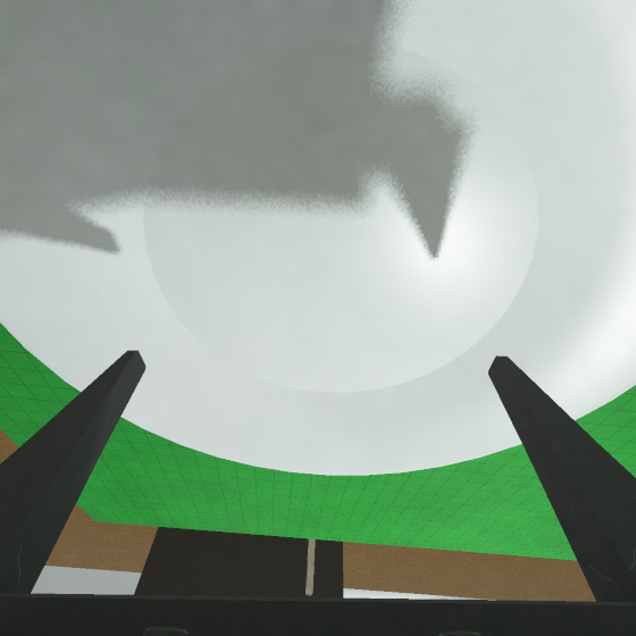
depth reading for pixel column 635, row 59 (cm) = 6.8
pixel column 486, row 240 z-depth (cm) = 10.5
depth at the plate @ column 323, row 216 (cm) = 10.2
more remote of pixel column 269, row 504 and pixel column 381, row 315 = pixel column 269, row 504
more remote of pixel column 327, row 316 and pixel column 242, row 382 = pixel column 242, row 382
